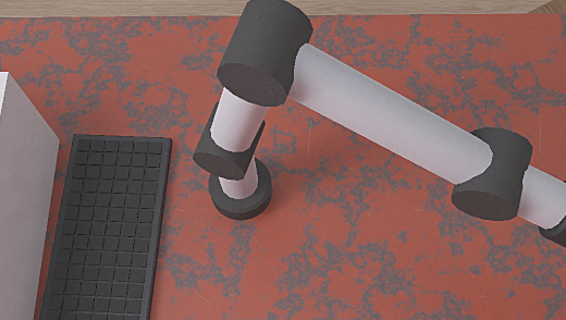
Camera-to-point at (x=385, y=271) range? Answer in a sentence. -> The z-distance from the camera to the point at (x=385, y=271) is 84.6 centimetres.
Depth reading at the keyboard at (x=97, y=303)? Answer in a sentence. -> Measured from the camera, the keyboard at (x=97, y=303) is 82.6 centimetres away.
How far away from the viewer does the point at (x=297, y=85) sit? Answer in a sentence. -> The point at (x=297, y=85) has a depth from the camera of 56.4 centimetres.
